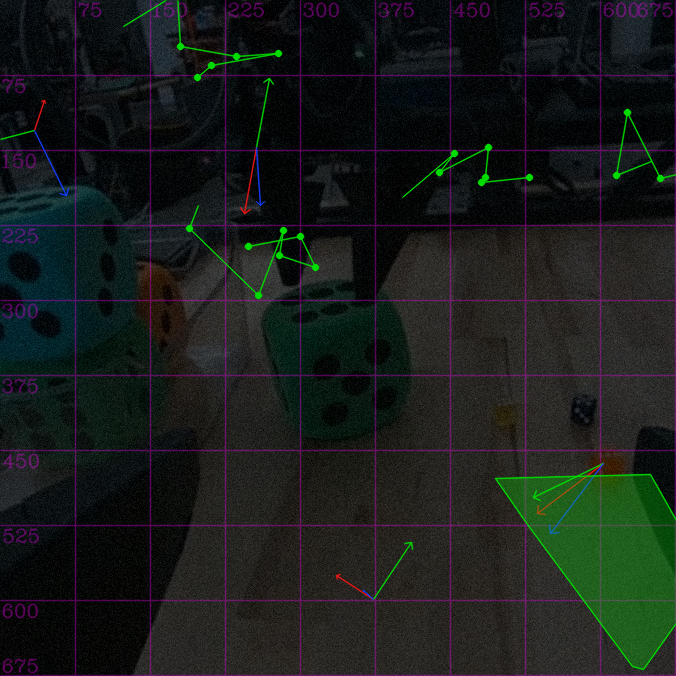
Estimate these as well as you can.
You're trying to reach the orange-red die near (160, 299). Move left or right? Left.
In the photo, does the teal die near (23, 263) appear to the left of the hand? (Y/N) Y.
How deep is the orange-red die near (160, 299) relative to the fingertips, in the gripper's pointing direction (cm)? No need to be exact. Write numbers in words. Thirty-five centimetres.
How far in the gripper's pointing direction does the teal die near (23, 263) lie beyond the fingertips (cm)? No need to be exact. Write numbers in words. Twenty-one centimetres.
